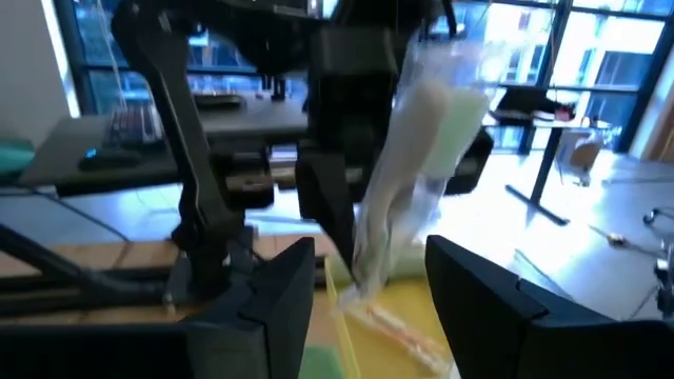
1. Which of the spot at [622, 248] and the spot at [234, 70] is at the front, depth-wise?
The spot at [622, 248].
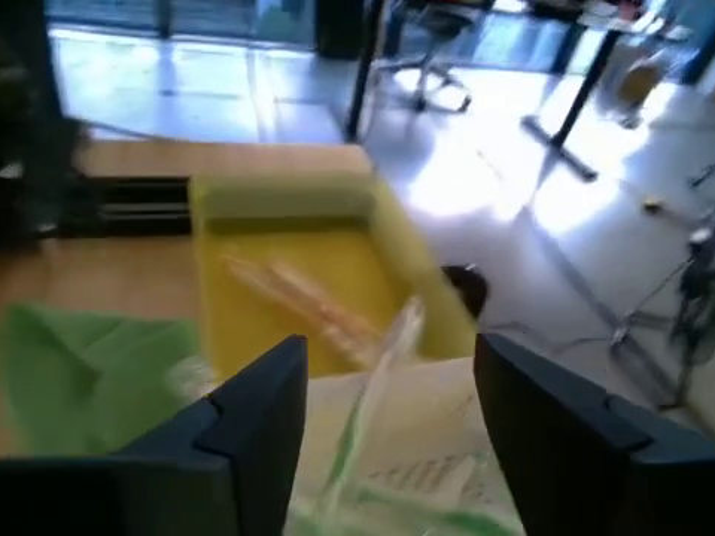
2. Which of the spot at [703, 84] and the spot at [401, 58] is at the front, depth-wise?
The spot at [401, 58].
